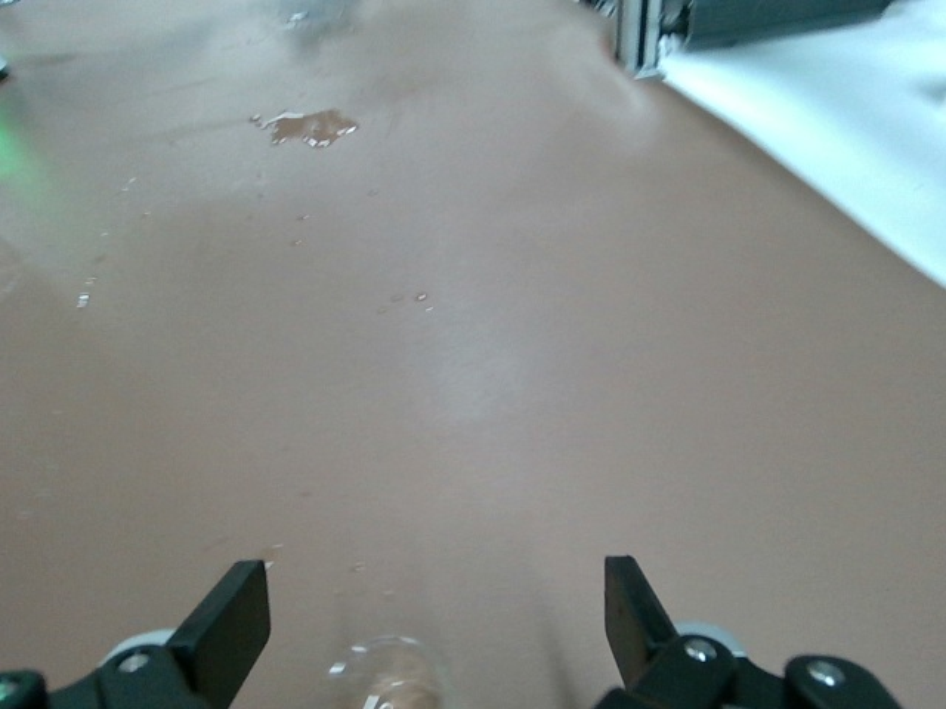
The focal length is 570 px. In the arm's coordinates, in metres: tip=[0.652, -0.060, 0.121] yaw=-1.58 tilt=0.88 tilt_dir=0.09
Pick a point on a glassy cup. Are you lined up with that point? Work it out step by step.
Glassy cup: at (388, 669)
Spot straight below the gripper: (487, 680)
Error right in the picture ≈ -0.047 m
Error up in the picture ≈ 0.007 m
Picture right, in the arm's axes = (cos(yaw), sin(yaw)) = (cos(-1.58), sin(-1.58)) = (-0.009, -1.000)
Picture up, in the arm's axes = (-sin(yaw), cos(yaw)) = (1.000, -0.009)
Move = error right · picture right + error up · picture up = -0.047 · (-0.009, -1.000) + 0.007 · (1.000, -0.009) = (0.007, 0.047) m
Target = tip + move = (0.652, -0.060) + (0.007, 0.047) = (0.659, -0.013) m
Length of the move = √(0.007² + 0.047²) = 0.048 m
Lined up (within 0.02 m)? 0.048 ≥ 0.02, so no
